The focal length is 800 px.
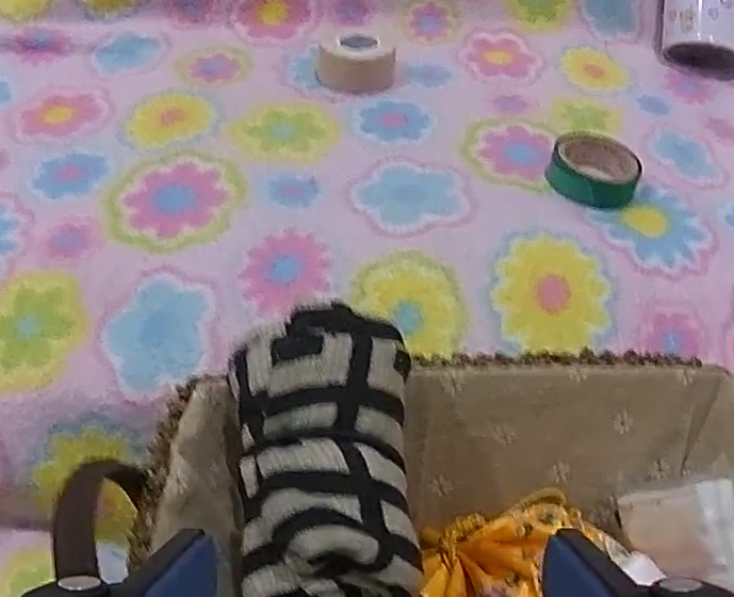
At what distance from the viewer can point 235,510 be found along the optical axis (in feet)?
0.900

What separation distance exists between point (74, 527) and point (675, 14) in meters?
0.527

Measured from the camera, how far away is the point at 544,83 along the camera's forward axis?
50.8cm

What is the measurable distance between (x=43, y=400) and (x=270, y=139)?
0.655 ft

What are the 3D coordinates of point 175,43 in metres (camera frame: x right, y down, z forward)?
(-0.132, -0.177, 0.517)

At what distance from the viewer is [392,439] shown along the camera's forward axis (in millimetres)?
246

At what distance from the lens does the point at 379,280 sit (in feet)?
1.092

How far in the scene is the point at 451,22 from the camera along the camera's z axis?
55.4 cm

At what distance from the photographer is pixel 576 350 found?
32.2 cm

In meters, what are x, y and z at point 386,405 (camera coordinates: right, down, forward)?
(0.006, 0.034, 0.248)

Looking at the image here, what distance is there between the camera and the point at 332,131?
17.45 inches

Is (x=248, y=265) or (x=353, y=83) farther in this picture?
(x=353, y=83)

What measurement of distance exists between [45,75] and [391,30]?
0.793 feet

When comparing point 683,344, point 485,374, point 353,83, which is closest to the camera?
point 485,374

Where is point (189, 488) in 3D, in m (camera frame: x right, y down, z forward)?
(-0.059, 0.062, 0.252)

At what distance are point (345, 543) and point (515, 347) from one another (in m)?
0.139

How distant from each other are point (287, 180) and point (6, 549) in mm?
221

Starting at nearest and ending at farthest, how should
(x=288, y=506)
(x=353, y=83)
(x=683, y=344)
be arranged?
1. (x=288, y=506)
2. (x=683, y=344)
3. (x=353, y=83)

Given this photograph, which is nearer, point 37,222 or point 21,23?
point 37,222

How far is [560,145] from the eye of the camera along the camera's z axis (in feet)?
1.341

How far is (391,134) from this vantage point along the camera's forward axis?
44.3 cm

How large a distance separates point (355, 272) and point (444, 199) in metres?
0.075
